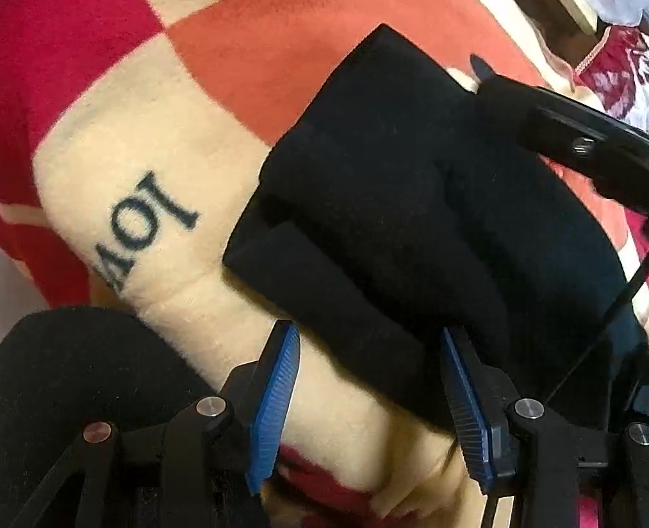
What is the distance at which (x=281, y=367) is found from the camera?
10.1 centimetres

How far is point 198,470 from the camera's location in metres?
0.064

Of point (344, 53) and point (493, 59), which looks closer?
point (344, 53)

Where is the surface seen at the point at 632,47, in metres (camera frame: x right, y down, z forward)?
(0.500, -0.355, 0.426)

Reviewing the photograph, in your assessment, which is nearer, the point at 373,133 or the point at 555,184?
the point at 373,133

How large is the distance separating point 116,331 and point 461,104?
15.5 cm

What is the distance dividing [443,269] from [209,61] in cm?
11.5

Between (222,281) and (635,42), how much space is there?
2.499 ft

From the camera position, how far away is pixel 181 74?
0.124 meters

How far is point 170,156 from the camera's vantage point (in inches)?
4.72

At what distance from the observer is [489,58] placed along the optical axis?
9.16 inches

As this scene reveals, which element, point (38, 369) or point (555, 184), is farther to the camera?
point (555, 184)

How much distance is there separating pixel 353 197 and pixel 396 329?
0.154ft

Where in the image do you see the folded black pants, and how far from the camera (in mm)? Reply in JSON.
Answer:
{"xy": [424, 206], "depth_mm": 132}

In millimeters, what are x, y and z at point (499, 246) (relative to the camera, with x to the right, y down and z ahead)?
(69, -7, 145)

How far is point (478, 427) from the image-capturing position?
0.240 feet

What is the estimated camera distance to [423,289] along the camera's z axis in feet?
0.423

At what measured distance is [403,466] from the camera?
13.4 cm
